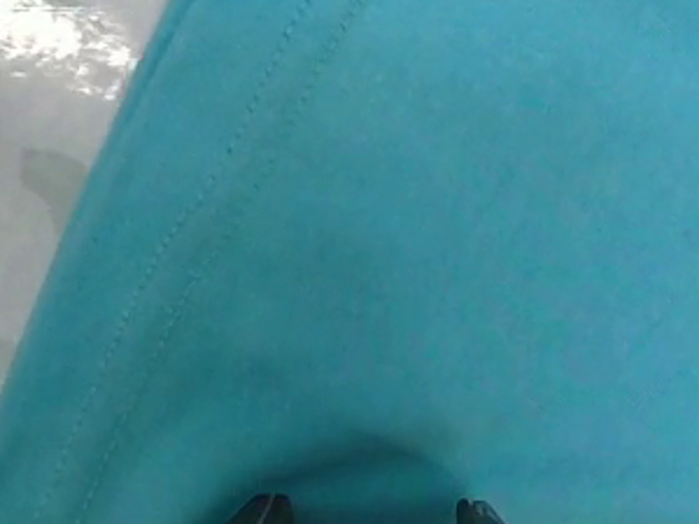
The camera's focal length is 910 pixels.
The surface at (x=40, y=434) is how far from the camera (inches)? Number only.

5.7

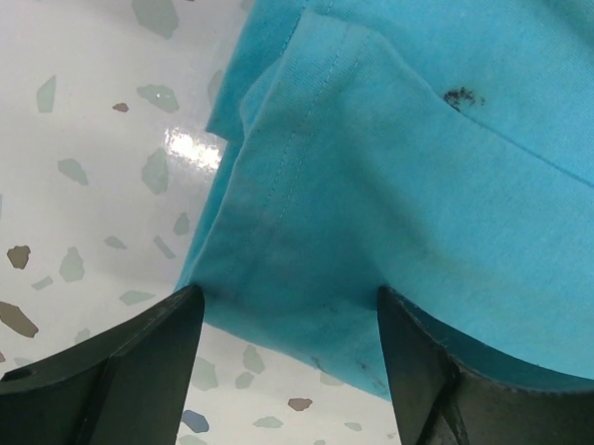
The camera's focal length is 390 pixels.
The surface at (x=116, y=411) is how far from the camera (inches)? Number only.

3.2

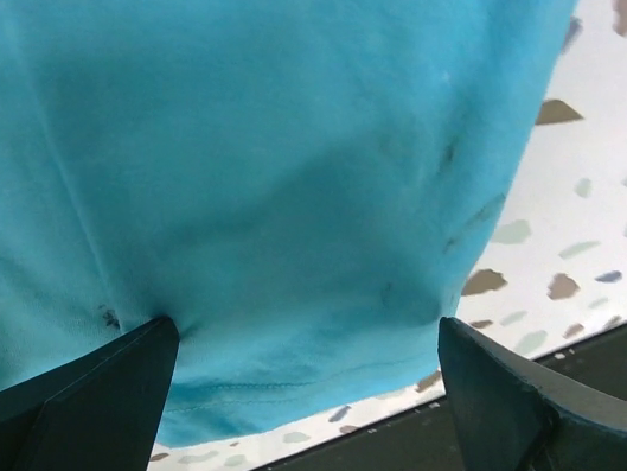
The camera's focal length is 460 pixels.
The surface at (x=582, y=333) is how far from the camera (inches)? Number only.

8.5

